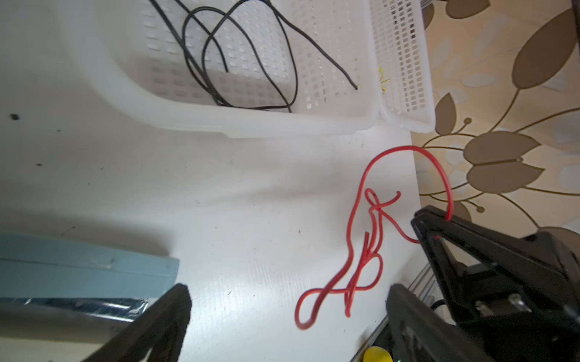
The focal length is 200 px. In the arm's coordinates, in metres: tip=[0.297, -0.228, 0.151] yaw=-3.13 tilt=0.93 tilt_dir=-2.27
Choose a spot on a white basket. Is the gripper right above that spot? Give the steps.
White basket: at (172, 107)
Where the gripper would land: (193, 260)
Offset right in the picture ≈ -0.049 m
Offset up in the picture ≈ 0.086 m
Picture right, in the arm's axes = (cos(yaw), sin(yaw)) = (cos(-3.13), sin(-3.13)) = (-1.000, -0.012)
Picture up, in the arm's axes = (-sin(yaw), cos(yaw)) = (0.012, -1.000)
Move = offset right * picture right + offset up * picture up = -0.049 * (-1.000, -0.012) + 0.086 * (0.012, -1.000) = (0.050, -0.085) m
New position = tip + move = (0.297, -0.228) + (0.050, -0.085) = (0.347, -0.313) m
Distance to move = sqrt(0.050^2 + (-0.085)^2) = 0.099 m
Lined up (within 0.02 m)? 0.099 >= 0.02, so no
